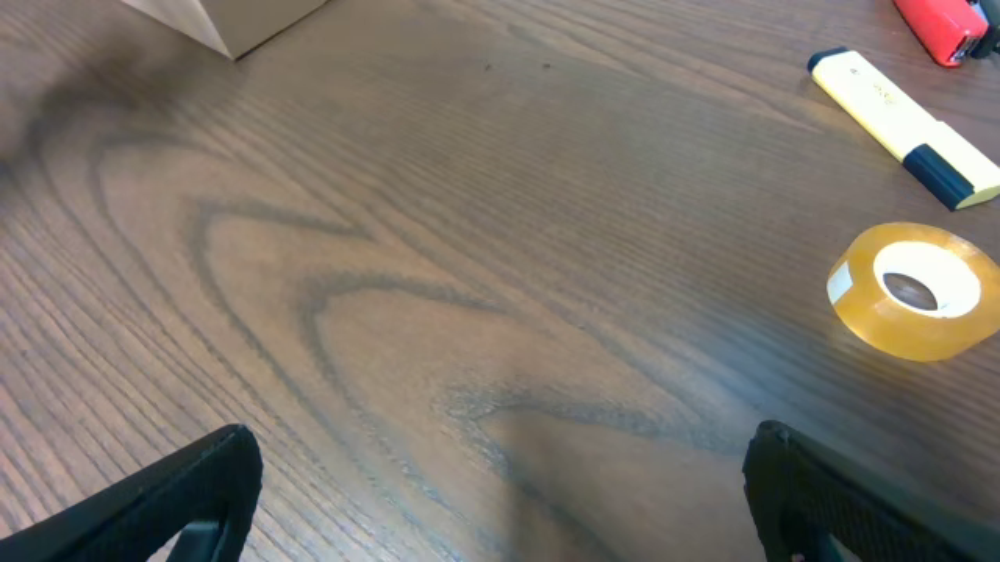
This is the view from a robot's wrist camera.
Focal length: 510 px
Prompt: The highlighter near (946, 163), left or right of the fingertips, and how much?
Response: About 207 mm right.

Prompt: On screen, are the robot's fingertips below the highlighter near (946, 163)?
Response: Yes.

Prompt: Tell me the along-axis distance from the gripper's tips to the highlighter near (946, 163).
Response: Estimated 163 mm.

